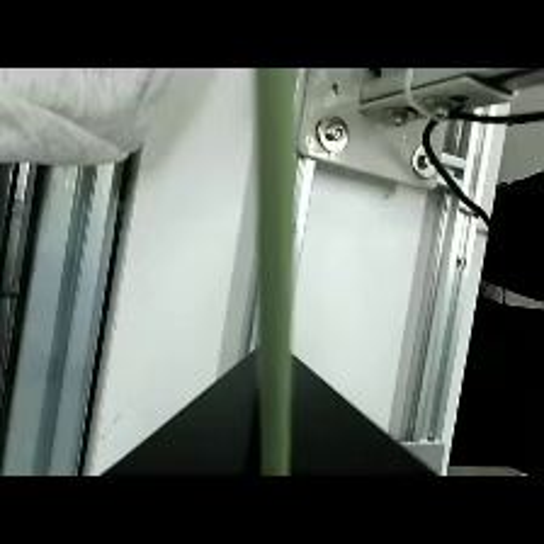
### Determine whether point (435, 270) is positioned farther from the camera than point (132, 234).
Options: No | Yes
Yes

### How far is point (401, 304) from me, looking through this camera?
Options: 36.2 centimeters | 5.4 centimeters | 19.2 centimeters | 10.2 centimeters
36.2 centimeters

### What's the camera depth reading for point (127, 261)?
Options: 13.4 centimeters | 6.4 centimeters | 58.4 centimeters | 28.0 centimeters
28.0 centimeters

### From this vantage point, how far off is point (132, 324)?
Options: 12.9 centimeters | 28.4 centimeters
28.4 centimeters

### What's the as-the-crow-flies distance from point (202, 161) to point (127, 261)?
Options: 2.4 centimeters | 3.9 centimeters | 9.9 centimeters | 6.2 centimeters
6.2 centimeters

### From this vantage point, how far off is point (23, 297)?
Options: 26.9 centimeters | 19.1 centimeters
26.9 centimeters

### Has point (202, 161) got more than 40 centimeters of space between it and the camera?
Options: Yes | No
No

